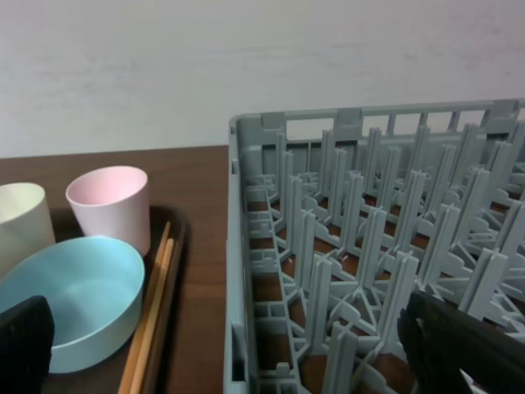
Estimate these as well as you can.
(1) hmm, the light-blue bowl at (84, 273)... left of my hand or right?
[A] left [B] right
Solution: [A]
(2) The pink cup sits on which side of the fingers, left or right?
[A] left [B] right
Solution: [A]
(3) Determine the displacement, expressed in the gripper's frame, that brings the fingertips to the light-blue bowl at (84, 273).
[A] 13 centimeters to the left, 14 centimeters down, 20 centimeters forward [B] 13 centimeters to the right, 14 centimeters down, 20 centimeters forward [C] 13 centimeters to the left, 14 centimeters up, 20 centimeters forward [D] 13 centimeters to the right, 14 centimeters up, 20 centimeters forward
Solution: [A]
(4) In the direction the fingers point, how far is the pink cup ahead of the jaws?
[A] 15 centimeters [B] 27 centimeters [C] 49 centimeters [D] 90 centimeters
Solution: [B]
